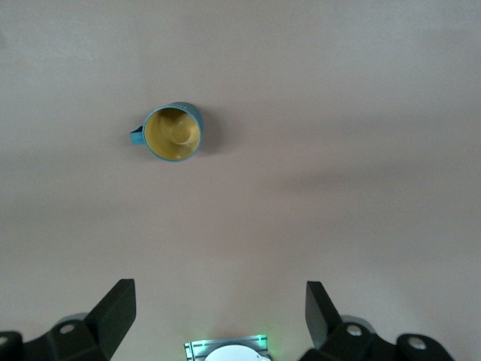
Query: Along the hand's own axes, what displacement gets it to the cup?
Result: 0.110 metres left, 0.107 metres up and 0.357 metres forward
